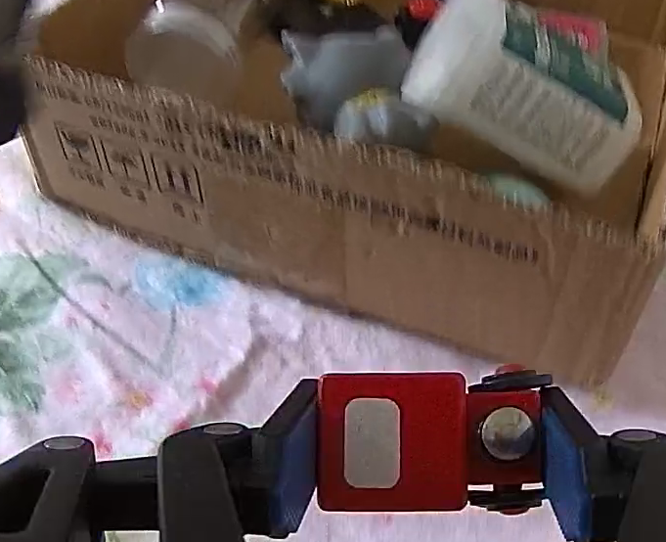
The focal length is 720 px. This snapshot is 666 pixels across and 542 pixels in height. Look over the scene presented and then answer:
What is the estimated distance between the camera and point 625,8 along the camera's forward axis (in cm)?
37.2

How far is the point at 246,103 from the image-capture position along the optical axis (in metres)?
0.328

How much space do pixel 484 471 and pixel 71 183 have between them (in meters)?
0.229

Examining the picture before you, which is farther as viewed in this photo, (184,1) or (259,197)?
(184,1)

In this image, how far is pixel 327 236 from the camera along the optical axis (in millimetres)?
240

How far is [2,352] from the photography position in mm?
261

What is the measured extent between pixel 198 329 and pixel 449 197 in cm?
11.3

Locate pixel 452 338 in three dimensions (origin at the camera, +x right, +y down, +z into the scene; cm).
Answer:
(4.1, 2.4, 25.2)

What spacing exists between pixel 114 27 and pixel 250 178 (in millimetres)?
130

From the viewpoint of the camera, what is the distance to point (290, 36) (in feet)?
0.952

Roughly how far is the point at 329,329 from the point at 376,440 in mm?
148

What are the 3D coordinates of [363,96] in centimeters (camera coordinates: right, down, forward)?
(1.1, -6.6, 27.3)

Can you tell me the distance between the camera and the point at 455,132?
10.47 inches

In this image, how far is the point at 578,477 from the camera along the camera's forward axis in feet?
0.315

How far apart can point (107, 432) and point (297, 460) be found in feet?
0.505

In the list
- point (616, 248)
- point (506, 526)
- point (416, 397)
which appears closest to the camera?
point (416, 397)

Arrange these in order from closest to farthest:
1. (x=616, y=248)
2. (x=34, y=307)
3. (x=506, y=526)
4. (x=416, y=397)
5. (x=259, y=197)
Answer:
(x=416, y=397)
(x=616, y=248)
(x=506, y=526)
(x=259, y=197)
(x=34, y=307)

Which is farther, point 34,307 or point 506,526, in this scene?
point 34,307

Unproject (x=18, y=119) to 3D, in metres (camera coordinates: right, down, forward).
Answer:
(-0.069, -0.031, 0.145)

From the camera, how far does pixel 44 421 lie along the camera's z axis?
0.243m

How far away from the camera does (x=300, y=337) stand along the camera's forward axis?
26.6 cm

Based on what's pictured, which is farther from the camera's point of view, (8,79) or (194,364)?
(194,364)

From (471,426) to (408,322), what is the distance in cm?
13.5
